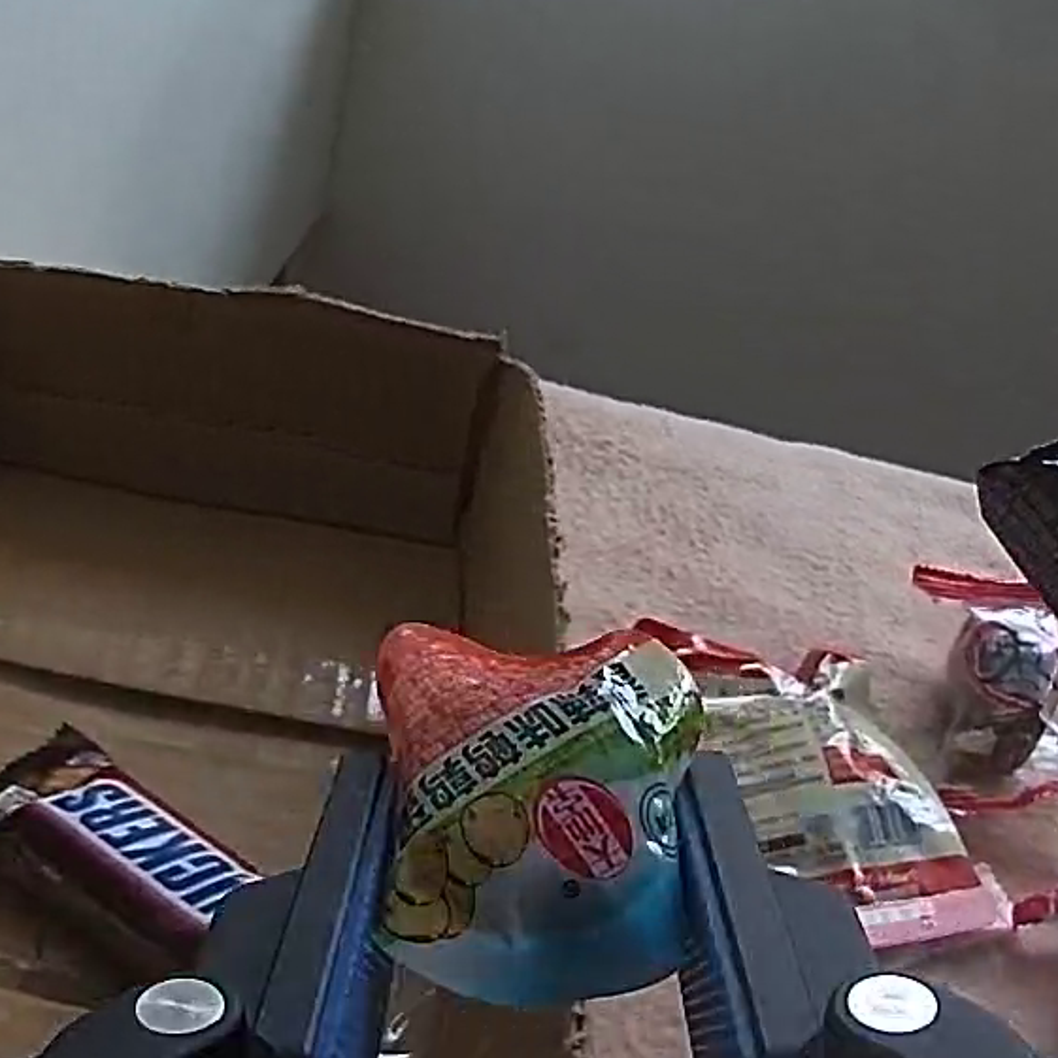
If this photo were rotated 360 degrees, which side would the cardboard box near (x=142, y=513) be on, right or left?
left
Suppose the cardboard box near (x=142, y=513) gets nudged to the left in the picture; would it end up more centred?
no
